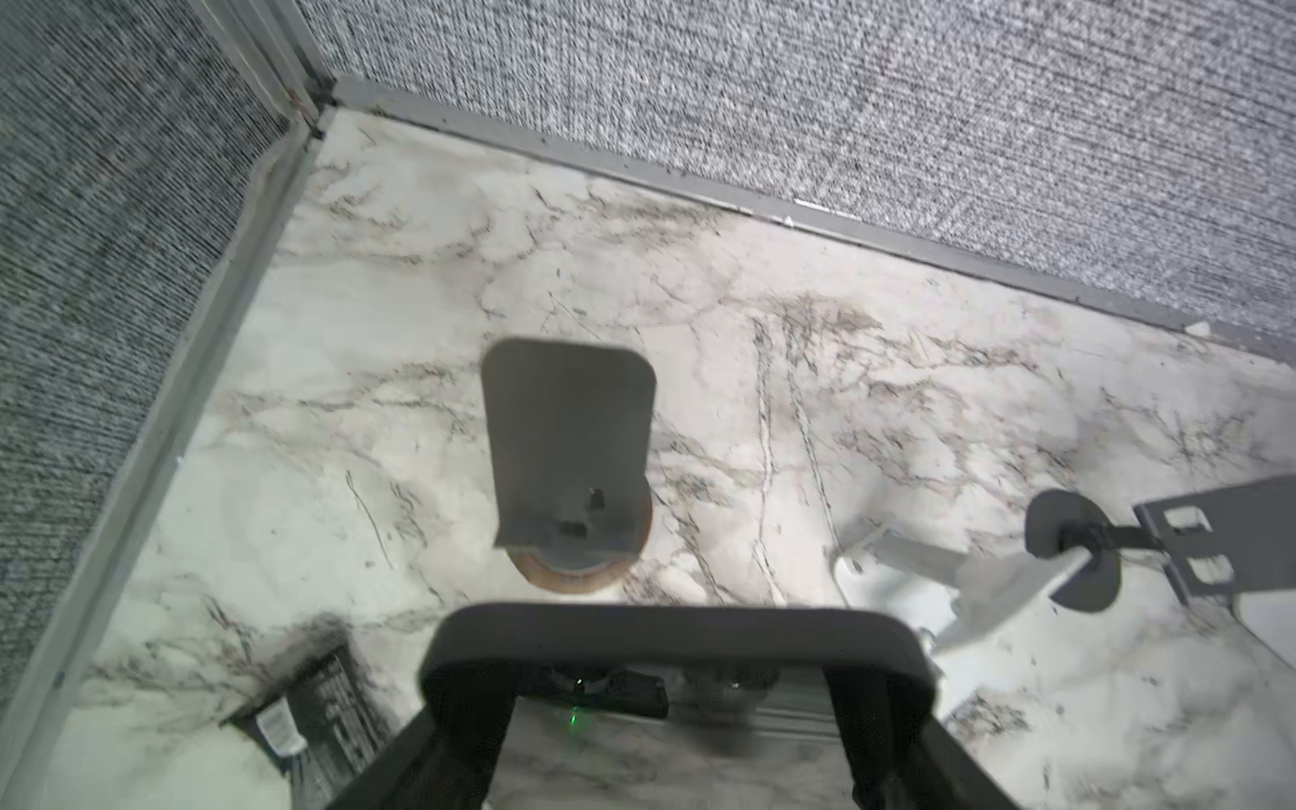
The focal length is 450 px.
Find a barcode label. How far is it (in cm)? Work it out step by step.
Position in the image: (277, 723)
Edge pixels: (268, 706), (292, 755)
Apparent size = sqrt((292 - 268)^2 + (755 - 706)^2) = 55 px
Physical size ≈ 2.5 cm
Depth = focal length * physical size / apparent size = 450 * 2.5 / 55 = 20.5 cm
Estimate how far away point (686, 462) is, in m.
0.31
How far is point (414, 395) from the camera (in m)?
0.29
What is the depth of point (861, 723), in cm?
6.4
